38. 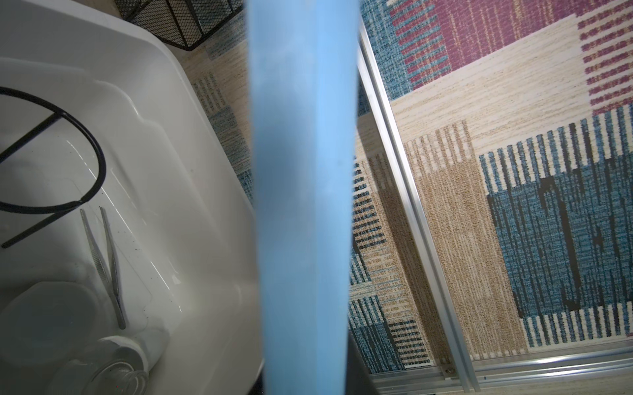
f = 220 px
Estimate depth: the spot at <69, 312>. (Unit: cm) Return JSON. {"estimate_cm": 21.2}
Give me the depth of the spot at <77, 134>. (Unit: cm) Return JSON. {"estimate_cm": 26.9}
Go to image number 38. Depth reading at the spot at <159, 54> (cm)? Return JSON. {"estimate_cm": 22.6}
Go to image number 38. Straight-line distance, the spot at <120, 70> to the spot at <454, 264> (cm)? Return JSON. {"estimate_cm": 58.3}
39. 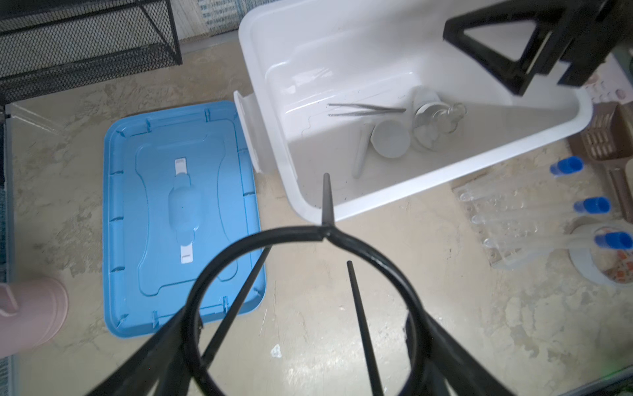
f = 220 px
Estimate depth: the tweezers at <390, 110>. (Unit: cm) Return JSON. {"estimate_cm": 40.4}
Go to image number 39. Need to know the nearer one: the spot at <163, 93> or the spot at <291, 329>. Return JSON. {"estimate": "spot at <291, 329>"}
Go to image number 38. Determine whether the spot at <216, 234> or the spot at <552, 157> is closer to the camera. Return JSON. {"estimate": "spot at <216, 234>"}
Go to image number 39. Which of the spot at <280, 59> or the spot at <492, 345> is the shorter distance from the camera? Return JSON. {"estimate": "spot at <280, 59>"}
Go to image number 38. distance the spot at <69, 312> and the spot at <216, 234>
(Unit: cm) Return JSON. {"estimate_cm": 14.4}
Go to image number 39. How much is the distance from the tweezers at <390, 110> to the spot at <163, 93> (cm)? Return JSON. {"estimate_cm": 42.6}
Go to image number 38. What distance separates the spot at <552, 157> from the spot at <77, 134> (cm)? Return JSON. {"estimate_cm": 68.4}
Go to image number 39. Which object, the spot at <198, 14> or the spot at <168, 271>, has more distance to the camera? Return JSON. {"estimate": "spot at <198, 14>"}
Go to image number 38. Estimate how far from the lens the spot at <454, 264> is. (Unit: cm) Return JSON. {"estimate_cm": 44.9}
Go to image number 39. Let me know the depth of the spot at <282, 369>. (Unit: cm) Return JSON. {"estimate_cm": 33.1}
